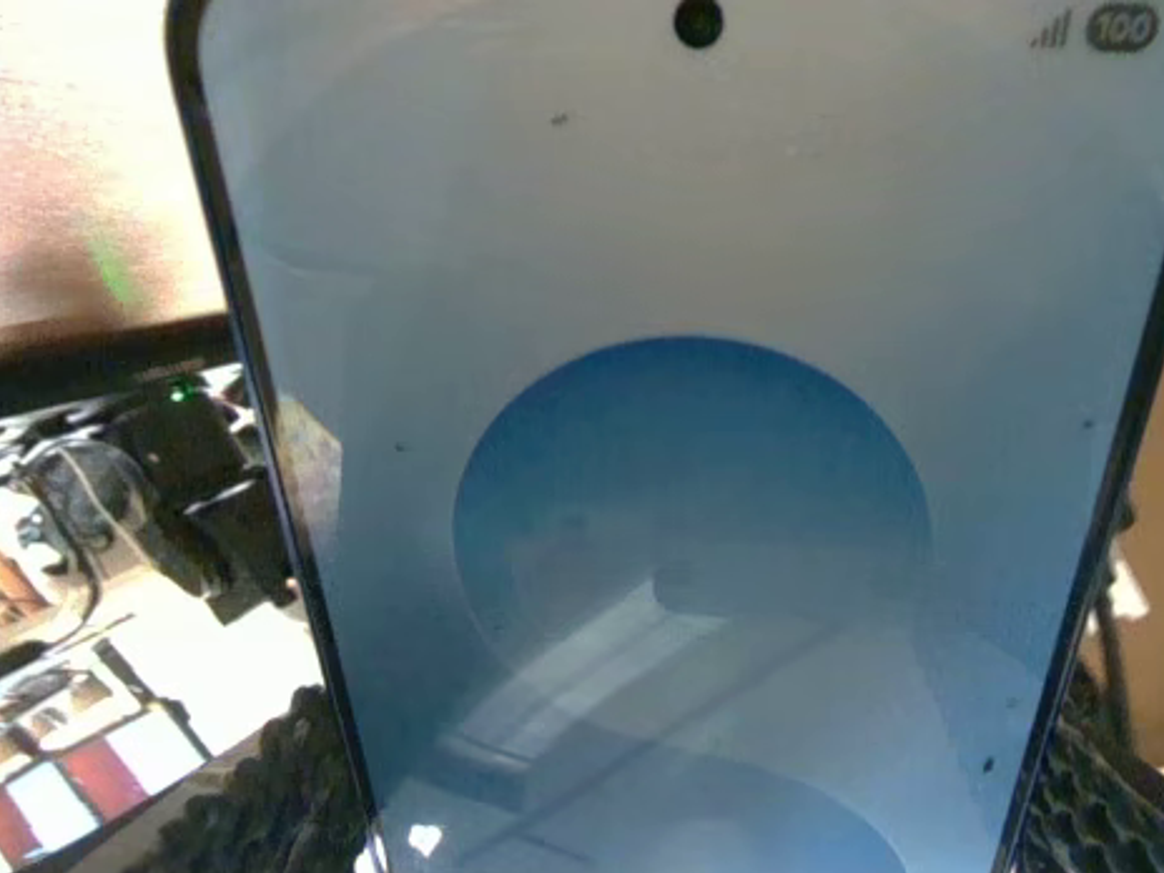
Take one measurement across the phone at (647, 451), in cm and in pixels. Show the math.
Real size ≈ 7.3 cm
Edge pixels: (267, 451), (1132, 451)
Size in pixels = 1132 − 267 = 865 px
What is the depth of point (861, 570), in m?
0.072
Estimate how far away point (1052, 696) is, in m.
0.079
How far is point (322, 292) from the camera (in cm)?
6.2
